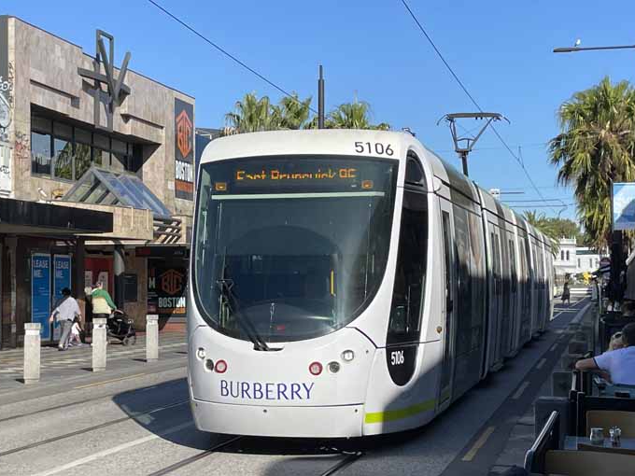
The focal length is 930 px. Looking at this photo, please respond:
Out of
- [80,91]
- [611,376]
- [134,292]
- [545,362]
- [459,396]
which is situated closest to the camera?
[611,376]

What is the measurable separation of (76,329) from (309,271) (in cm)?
1728

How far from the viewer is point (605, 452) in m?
5.23

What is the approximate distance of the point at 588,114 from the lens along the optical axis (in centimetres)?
3133

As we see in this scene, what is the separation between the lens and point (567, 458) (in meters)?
4.89

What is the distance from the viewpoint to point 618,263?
18.2 meters

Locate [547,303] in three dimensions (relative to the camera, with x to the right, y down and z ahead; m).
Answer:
(7.54, 2.16, 30.66)

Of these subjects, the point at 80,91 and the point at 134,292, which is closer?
the point at 80,91

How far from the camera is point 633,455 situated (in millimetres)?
4919

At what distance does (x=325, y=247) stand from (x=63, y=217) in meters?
14.2

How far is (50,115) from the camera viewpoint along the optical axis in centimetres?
2685

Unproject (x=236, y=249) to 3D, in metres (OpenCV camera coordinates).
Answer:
(-0.82, 0.12, 9.43)

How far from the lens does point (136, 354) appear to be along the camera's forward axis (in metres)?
22.8

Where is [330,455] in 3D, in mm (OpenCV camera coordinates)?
(127, 2181, 9391)

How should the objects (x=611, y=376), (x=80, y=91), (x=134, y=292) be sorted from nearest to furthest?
(x=611, y=376), (x=80, y=91), (x=134, y=292)

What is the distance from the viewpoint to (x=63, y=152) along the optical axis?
91.3ft

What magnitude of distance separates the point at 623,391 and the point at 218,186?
14.7 feet

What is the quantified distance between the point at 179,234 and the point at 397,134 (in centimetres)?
2075

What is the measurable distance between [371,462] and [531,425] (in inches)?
126

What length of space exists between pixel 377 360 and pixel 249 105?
2991cm

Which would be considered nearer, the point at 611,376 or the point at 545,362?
the point at 611,376

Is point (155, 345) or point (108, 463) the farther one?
point (155, 345)

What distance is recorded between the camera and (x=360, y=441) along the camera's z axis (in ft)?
33.0
